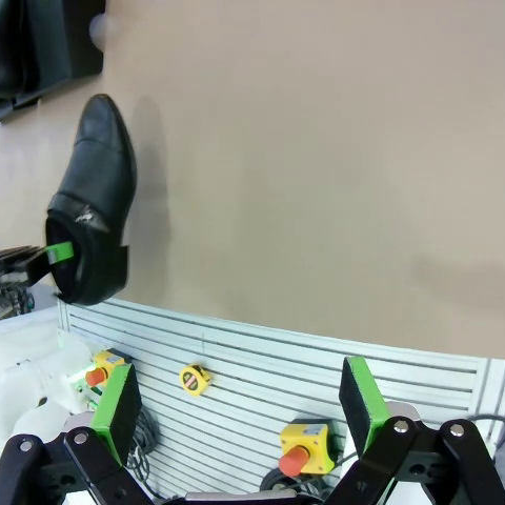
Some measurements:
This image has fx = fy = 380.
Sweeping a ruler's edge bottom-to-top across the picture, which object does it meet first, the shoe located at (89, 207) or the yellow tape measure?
the yellow tape measure
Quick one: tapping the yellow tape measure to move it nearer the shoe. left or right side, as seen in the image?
right
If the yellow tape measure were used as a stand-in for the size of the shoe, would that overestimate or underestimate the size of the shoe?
underestimate
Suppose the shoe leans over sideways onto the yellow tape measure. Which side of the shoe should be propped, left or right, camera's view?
right
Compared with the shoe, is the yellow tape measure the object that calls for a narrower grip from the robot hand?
yes
